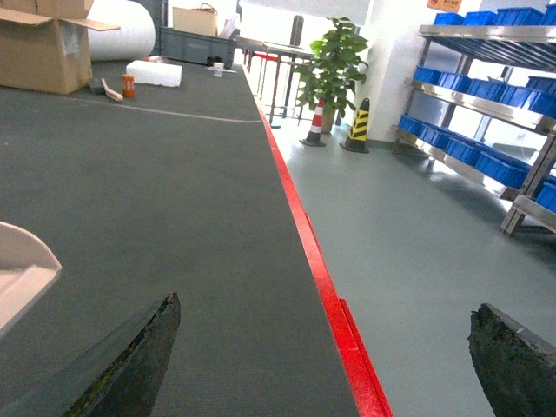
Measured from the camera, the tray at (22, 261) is 247 millimeters away.
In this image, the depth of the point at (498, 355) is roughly 84 millimeters.
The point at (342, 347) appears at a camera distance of 420 millimeters.
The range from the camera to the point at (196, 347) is 387 millimeters.
